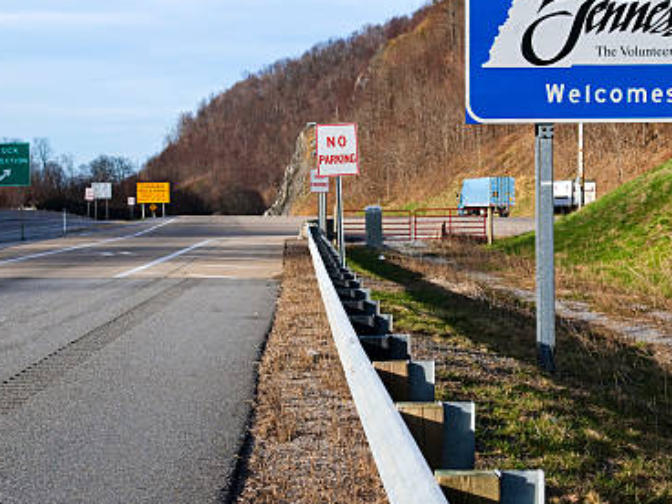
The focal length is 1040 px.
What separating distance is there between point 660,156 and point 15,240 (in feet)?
114

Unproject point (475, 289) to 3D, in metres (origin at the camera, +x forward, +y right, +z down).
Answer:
(19.76, 2.67, 0.72)

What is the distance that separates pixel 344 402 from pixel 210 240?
36.3 metres

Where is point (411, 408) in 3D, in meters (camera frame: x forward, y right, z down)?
(4.44, 0.32, 0.67)

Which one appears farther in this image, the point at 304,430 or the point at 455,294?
the point at 455,294

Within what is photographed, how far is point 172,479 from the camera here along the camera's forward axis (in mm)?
5807

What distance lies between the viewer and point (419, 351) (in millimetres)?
10666

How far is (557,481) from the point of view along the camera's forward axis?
568 cm

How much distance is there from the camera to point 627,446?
6.84 m

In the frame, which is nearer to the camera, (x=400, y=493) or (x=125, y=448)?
(x=400, y=493)

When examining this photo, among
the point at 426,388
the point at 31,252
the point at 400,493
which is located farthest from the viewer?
the point at 31,252

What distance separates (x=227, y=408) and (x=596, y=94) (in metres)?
4.96

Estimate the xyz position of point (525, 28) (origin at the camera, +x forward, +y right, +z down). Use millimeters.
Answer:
(10279, 1887, -2234)

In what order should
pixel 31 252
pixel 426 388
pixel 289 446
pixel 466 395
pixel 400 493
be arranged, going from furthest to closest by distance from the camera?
pixel 31 252, pixel 466 395, pixel 289 446, pixel 426 388, pixel 400 493

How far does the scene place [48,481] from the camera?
578cm

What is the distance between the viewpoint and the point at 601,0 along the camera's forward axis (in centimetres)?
1009

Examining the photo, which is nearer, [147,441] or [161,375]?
[147,441]

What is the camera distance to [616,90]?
10146 mm

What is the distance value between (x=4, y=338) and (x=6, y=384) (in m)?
3.16

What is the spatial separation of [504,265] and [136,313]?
47.3 ft

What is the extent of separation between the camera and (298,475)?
5831 mm

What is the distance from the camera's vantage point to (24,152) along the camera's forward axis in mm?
56257

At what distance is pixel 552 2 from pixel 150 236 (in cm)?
4019
